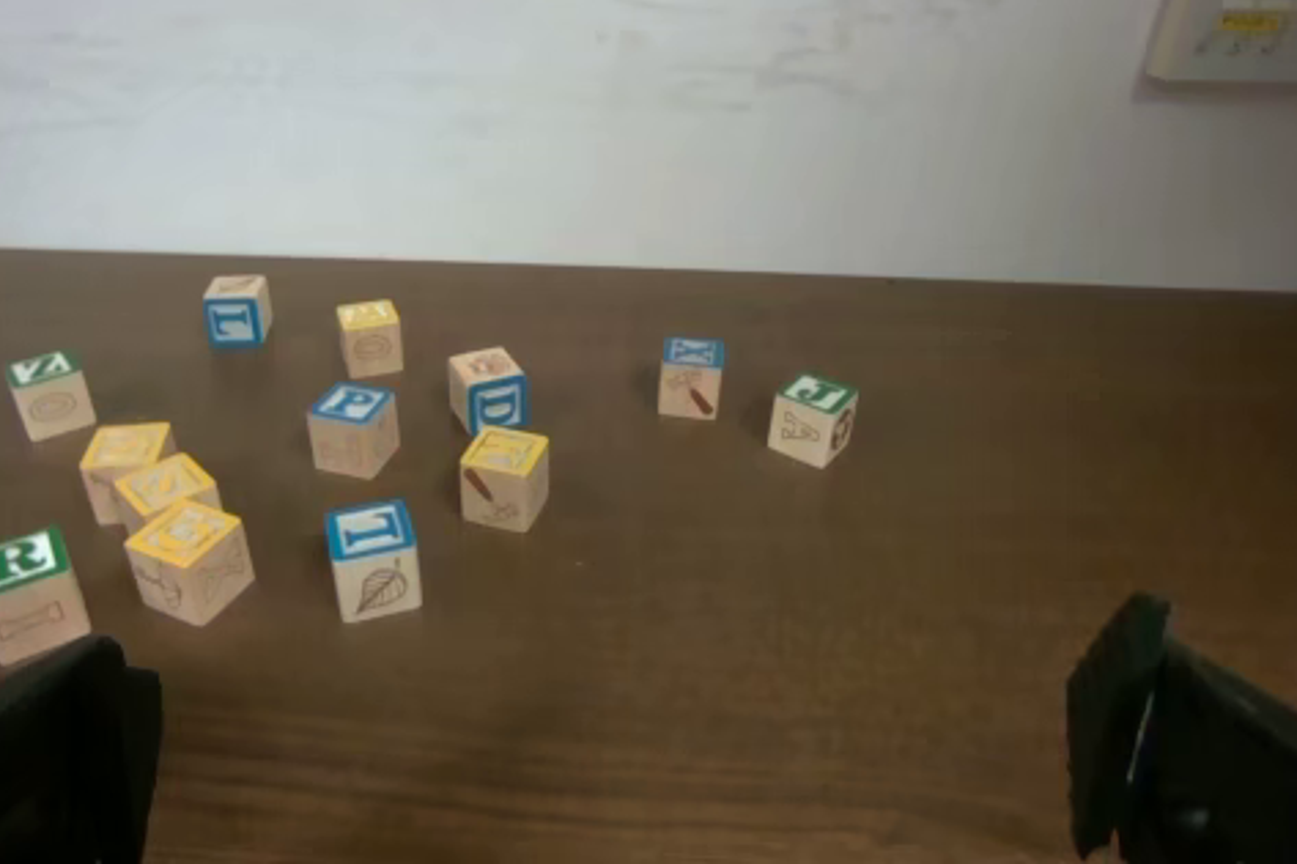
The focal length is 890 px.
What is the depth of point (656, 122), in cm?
58.0
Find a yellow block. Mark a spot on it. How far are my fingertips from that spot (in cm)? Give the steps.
Where the fingertips would meet: pixel (566, 694), depth ≈ 9.5 cm
Yellow block: pixel (505, 451), depth ≈ 37.5 cm
Forward = object depth - fingertip depth = 37.5 - 9.5 = 28.0 cm
Right of the fingertips ≈ -2.6 cm
Down from the fingertips ≈ 0.0 cm
Total distance = sqrt(forward^2 + right^2 + down^2) = sqrt(28.0^2 + (-2.6)^2 + 0.0^2) = 28.1 cm
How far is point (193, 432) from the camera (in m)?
0.440
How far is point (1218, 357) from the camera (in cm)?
53.2
